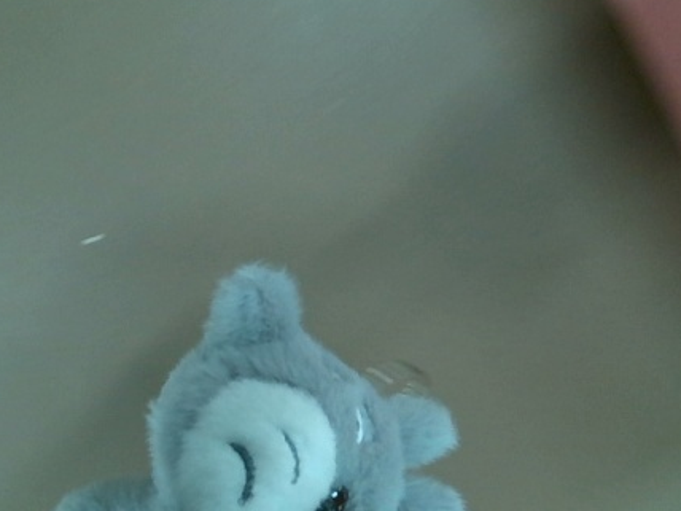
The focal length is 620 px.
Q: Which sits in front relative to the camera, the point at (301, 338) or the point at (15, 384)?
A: the point at (301, 338)
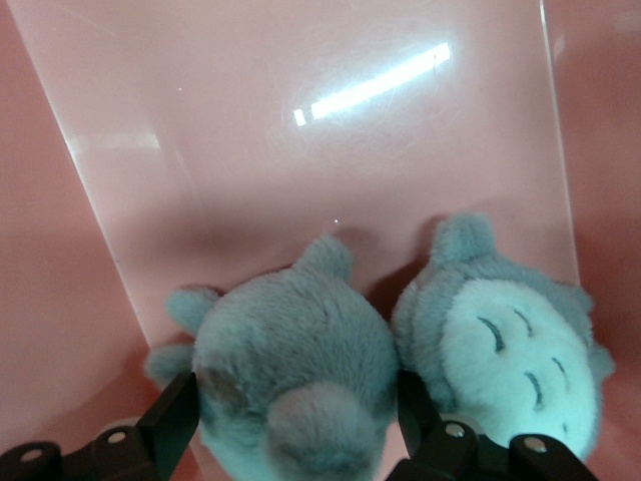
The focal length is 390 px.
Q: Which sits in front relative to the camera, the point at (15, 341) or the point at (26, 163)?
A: the point at (15, 341)
